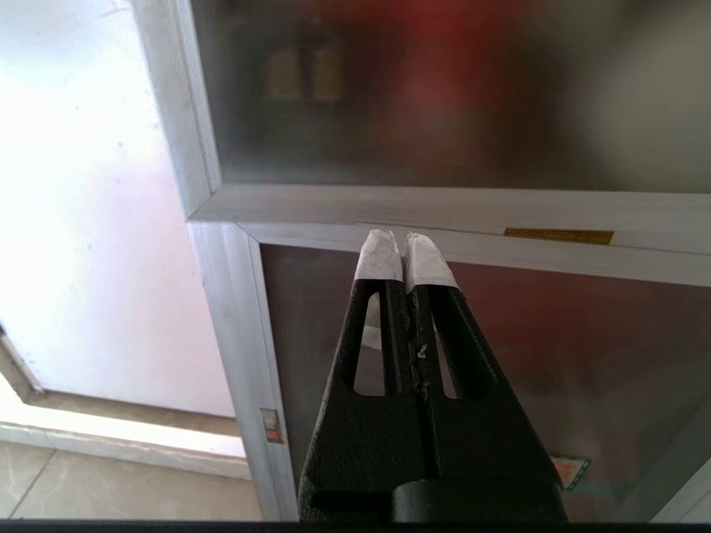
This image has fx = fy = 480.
depth of the point at (2,217): 0.80 meters
the small gold plate at (559,236)–the point at (148,259) distance: 0.66 meters
closer to camera (the point at (558,400) vs the small gold plate at (559,236)): The small gold plate at (559,236)
the point at (292,105)–the point at (644,170) distance: 0.28 meters
the point at (182,450) observed depth: 1.16 meters
